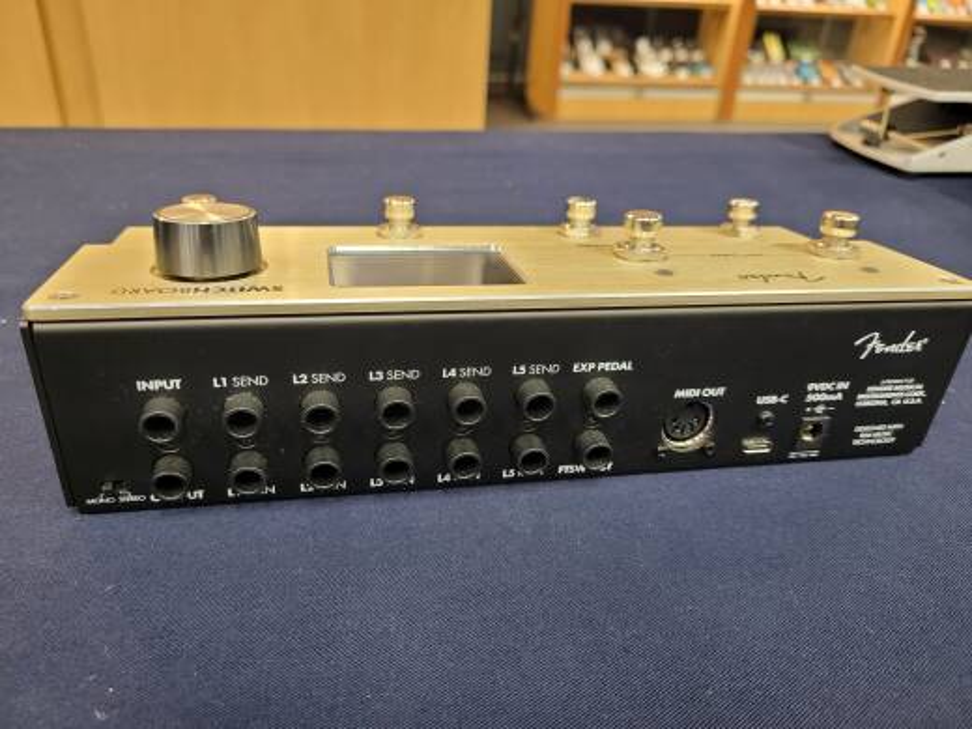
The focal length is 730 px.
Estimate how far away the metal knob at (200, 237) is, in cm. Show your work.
Endpoints: (153, 237), (260, 237)
Actual size ≈ 3.0 cm
Size in the image = 260 - 153 = 107 px
Depth = focal length × actual size / size in the image = 730 × 3.0 / 107 = 20.5 cm
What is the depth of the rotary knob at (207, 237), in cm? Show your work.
Endpoints: (153, 237), (260, 237)
Actual size ≈ 3.0 cm
Size in the image = 260 - 153 = 107 px
Depth = focal length × actual size / size in the image = 730 × 3.0 / 107 = 20.5 cm
